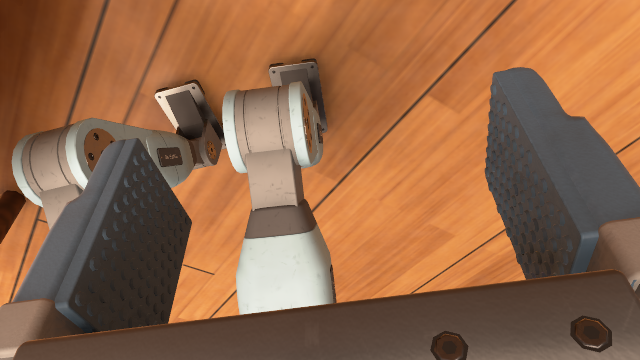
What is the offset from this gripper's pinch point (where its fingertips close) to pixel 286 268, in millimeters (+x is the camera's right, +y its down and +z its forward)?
(-47, 130, 494)

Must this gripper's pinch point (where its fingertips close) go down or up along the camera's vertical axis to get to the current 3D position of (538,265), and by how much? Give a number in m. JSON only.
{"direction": "down", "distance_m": 0.026}

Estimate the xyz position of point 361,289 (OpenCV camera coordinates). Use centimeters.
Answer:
(17.6, 46.4, 189.9)

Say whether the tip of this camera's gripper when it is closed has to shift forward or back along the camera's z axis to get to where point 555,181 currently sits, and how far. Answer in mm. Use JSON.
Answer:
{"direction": "back", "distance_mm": 47}

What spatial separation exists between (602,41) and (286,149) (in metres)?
0.926

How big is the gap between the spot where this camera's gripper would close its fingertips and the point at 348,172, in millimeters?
1282

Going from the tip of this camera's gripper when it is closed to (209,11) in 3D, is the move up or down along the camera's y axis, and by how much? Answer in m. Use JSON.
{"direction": "up", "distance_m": 0.382}

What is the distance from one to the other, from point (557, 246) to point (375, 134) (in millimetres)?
1231

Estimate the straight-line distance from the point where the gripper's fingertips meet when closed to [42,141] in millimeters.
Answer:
715

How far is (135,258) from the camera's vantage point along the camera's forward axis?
114 mm

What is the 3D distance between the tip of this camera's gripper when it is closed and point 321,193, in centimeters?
134.5

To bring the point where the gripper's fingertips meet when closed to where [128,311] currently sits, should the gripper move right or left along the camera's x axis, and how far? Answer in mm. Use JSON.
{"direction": "left", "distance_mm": 46}

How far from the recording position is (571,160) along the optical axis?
85 millimetres

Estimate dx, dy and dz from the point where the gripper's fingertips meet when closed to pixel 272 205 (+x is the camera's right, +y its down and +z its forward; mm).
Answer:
(-70, 44, 530)

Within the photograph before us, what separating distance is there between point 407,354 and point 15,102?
4.681 feet

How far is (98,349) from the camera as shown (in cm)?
7.1

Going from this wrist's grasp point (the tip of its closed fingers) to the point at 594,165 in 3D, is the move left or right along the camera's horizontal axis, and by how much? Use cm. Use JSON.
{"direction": "right", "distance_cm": 5.1}

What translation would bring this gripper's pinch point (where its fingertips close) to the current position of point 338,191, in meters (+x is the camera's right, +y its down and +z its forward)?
(0.061, 0.044, 1.339)

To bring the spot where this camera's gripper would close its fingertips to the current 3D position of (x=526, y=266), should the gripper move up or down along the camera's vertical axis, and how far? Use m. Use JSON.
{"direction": "down", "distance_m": 0.027}

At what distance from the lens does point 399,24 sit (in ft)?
3.501
